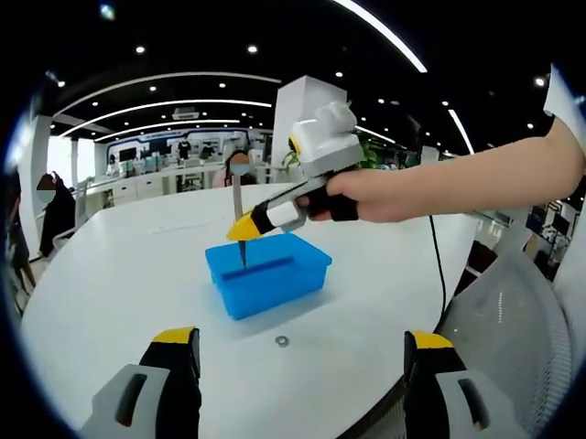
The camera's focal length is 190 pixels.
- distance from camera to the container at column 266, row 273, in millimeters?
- I'd estimate 326 mm.
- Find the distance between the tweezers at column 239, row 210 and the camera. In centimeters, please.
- 22.8 cm or so.
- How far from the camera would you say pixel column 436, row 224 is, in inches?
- I'd estimate 29.7 in.
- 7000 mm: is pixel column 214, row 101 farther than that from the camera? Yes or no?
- No
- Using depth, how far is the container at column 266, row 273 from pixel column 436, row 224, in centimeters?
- I get 81.6 cm.
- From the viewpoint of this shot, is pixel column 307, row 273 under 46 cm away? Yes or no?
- Yes
